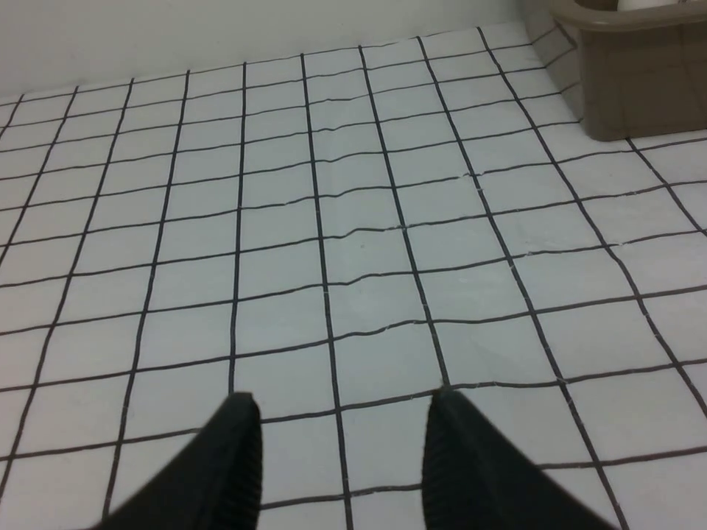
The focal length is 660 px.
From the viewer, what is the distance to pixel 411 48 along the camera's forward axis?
1.711ft

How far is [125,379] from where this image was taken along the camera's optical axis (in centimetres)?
30.5

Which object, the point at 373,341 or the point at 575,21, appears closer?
the point at 373,341

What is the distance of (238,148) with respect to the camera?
44.2cm

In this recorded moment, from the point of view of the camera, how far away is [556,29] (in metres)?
0.41

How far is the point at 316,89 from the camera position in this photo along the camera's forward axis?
0.49 meters

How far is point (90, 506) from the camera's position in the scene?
0.849 feet

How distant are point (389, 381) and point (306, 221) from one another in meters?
0.12

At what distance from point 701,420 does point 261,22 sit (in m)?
0.41

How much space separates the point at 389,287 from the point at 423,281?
1.7 cm

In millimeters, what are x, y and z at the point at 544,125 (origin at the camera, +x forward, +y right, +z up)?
(422, 119, 87)

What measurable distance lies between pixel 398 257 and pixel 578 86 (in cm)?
15.0

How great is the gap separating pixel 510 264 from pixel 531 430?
0.314 feet

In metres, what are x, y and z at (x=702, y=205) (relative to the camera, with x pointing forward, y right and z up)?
(0.350, 0.179, 0.030)

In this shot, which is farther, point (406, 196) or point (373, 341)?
point (406, 196)

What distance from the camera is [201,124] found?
0.47 m

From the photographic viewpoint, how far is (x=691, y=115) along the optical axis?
0.39 m

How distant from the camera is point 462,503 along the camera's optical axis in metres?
0.09

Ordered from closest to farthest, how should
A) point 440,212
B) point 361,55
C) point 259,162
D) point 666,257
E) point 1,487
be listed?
1. point 1,487
2. point 666,257
3. point 440,212
4. point 259,162
5. point 361,55

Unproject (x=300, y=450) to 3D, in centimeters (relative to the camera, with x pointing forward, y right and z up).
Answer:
(26.8, -2.1, -7.5)

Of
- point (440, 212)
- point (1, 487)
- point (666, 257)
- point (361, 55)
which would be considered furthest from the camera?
point (361, 55)

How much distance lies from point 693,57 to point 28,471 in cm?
37.5
